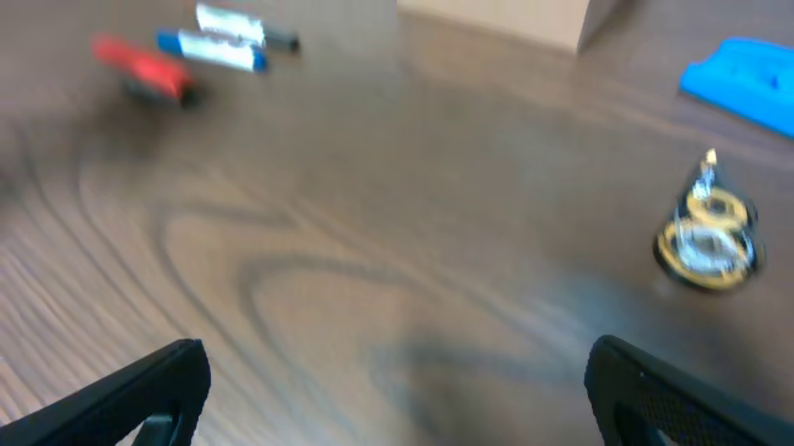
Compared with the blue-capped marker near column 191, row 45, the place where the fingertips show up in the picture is lower.
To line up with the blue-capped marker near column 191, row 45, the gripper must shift left.
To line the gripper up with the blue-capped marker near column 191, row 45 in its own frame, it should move 20.2 cm left and 6.6 cm up.
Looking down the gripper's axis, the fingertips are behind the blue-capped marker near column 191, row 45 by 35.8 cm.
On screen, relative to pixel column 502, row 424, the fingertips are higher.
